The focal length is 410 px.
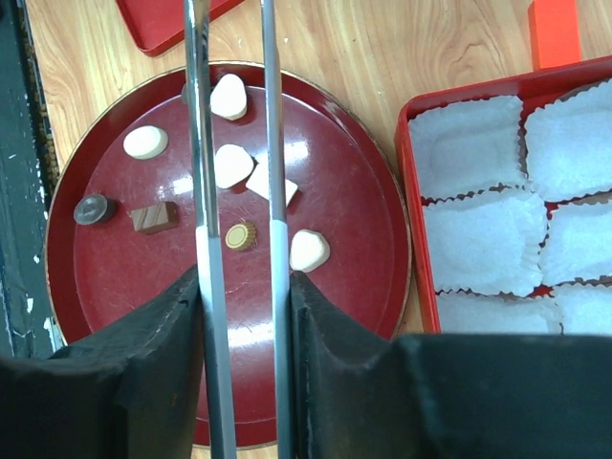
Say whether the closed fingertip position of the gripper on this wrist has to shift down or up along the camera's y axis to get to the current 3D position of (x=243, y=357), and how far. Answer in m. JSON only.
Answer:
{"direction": "down", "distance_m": 0.087}

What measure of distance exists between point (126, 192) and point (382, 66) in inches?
9.40

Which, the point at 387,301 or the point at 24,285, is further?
the point at 24,285

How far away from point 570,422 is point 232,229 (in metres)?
0.29

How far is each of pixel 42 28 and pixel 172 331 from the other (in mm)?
420

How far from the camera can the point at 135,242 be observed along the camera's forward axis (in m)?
0.35

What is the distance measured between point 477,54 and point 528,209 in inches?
4.72

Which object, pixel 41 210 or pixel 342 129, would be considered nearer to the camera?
pixel 342 129

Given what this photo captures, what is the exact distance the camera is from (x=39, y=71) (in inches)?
14.92

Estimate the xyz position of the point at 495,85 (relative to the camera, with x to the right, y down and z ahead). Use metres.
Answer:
(0.116, -0.089, 0.265)

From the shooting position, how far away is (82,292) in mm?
351

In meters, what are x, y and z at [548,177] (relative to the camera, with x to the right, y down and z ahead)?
(0.164, -0.036, 0.296)

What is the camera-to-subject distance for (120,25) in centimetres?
35.9

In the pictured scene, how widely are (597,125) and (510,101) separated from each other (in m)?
0.06

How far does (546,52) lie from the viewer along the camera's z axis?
29.8 centimetres

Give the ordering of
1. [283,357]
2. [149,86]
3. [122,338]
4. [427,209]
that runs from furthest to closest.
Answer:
[149,86] → [427,209] → [283,357] → [122,338]

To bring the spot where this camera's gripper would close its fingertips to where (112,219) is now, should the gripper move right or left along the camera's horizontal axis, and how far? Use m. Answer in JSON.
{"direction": "left", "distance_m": 0.151}

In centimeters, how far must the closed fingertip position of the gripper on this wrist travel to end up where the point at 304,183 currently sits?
18.9

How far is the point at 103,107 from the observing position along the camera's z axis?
35.9cm

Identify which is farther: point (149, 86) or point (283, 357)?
point (149, 86)

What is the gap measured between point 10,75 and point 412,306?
43.0 centimetres

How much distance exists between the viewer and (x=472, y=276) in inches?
12.08

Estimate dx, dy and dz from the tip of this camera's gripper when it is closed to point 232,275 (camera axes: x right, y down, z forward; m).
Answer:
(-0.039, 0.021, 0.185)

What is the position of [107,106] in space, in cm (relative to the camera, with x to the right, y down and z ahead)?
(-18.2, -11.3, 35.9)

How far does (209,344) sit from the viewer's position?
12.1 centimetres

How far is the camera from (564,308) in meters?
0.29

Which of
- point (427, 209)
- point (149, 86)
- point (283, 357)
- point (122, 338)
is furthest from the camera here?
point (149, 86)
